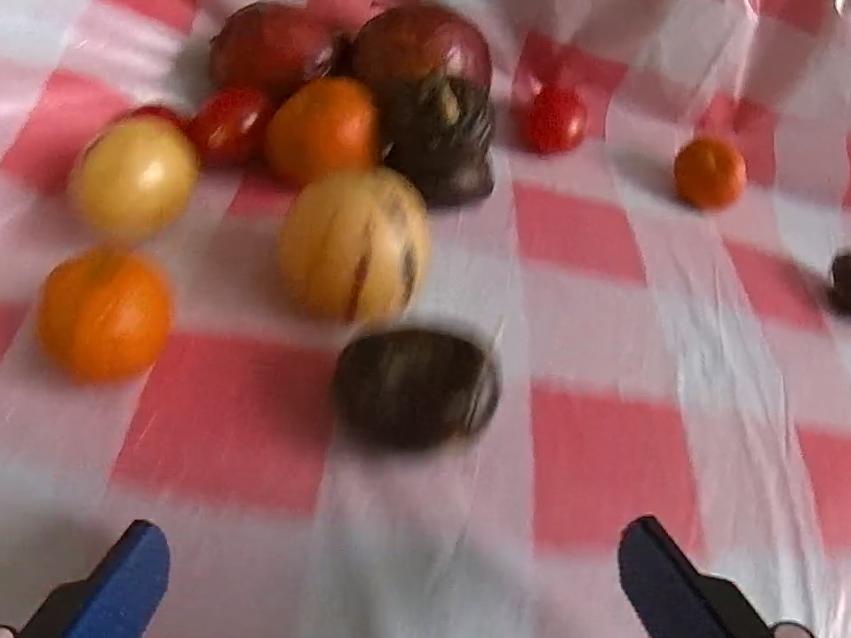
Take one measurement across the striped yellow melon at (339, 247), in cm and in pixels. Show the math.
Actual size ≈ 4.5 cm
Edges: (278, 252), (430, 242)
Apparent size = √((430 − 278)² + (252 − 242)²) = 152 px
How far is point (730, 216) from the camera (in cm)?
25.2
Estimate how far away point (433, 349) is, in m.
0.139
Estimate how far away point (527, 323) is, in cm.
18.3
